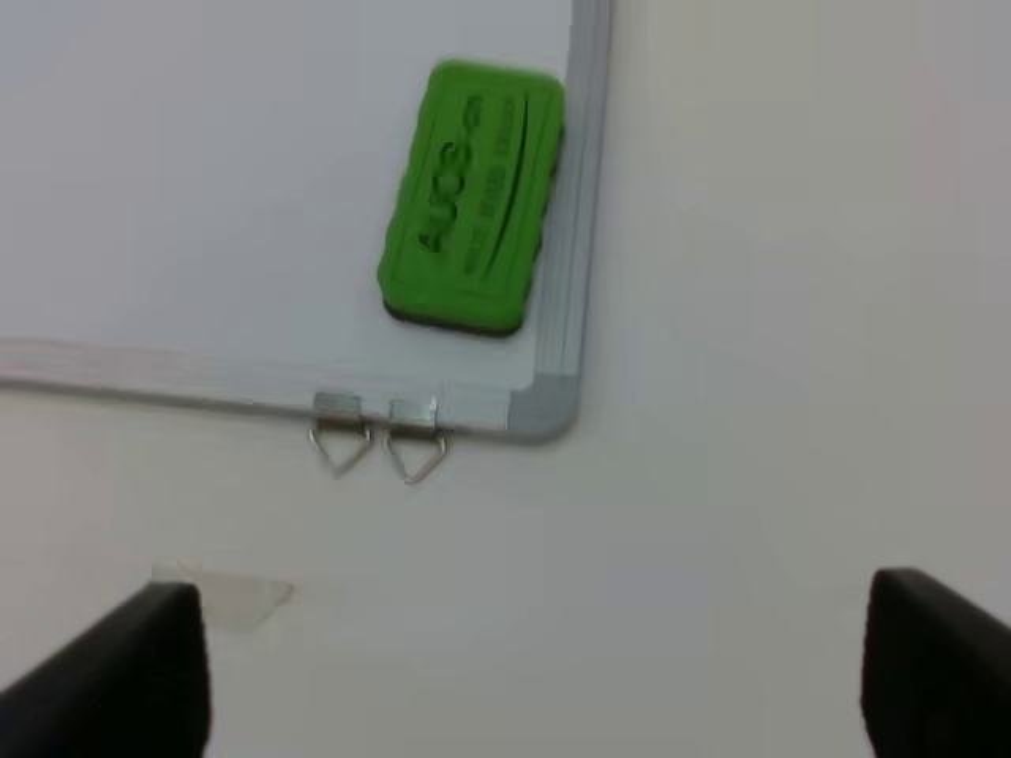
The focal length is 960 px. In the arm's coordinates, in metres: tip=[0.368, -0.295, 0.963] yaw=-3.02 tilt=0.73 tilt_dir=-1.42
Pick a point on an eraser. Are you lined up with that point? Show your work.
Eraser: at (471, 196)
Where the gripper would land if lowered vertically: (509, 682)
Offset right in the image ≈ -0.014 m
Offset up in the image ≈ 0.185 m
Image right, in the arm's axes = (cos(yaw), sin(yaw)) = (cos(-3.02), sin(-3.02)) = (-0.993, -0.121)
Image up, in the arm's axes = (-sin(yaw), cos(yaw)) = (0.121, -0.993)
Move = offset right × image right + offset up × image up = -0.014 × (-0.993, -0.121) + 0.185 × (0.121, -0.993) = (0.036, -0.182) m
Target = tip + move = (0.368, -0.295) + (0.036, -0.182) = (0.404, -0.477) m
Distance to move = √(0.036² + (-0.182)²) = 0.186 m
Lined up (within 0.02 m)? 0.186 ≥ 0.02, so no
